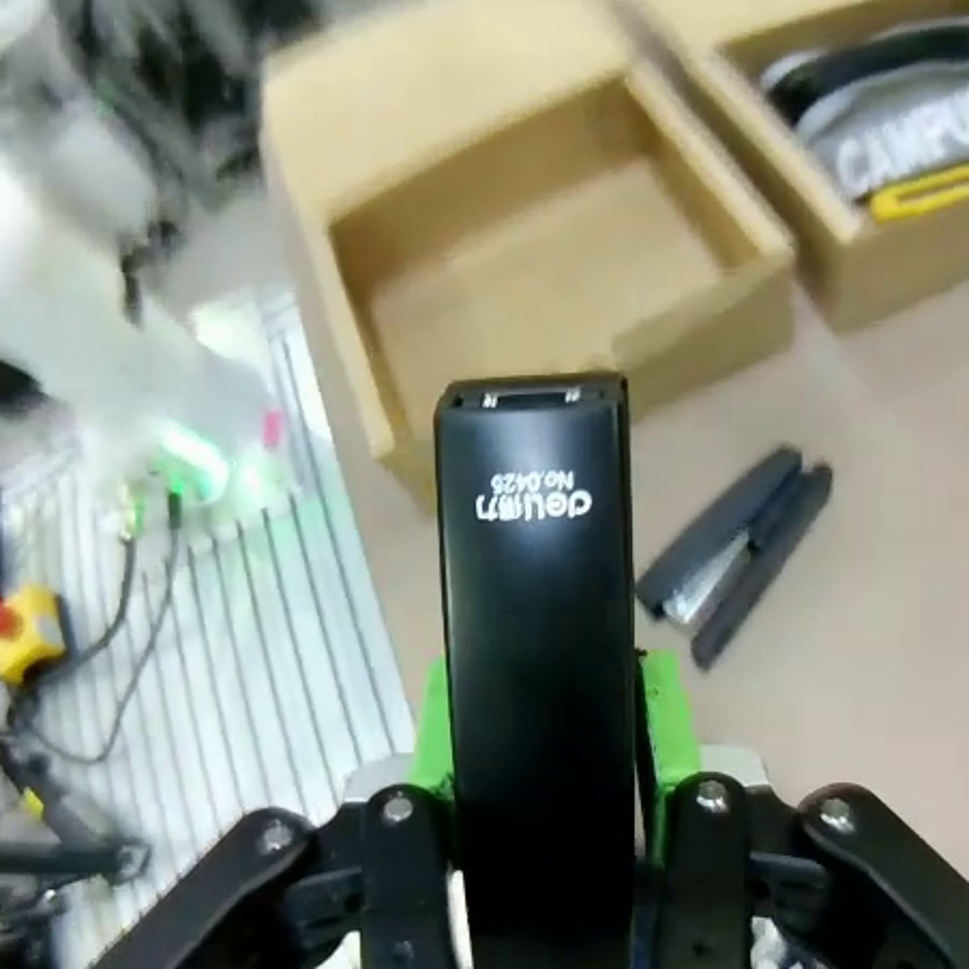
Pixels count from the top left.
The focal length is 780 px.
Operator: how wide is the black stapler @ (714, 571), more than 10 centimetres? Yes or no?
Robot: no
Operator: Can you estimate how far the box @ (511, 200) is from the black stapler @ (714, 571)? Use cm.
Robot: That's roughly 29.0 centimetres.
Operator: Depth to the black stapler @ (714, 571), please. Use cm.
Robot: Close to 38.7 centimetres.
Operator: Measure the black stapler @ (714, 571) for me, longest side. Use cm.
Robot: Approximately 10.7 centimetres.
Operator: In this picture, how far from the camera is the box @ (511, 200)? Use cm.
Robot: It's about 50.8 centimetres away.
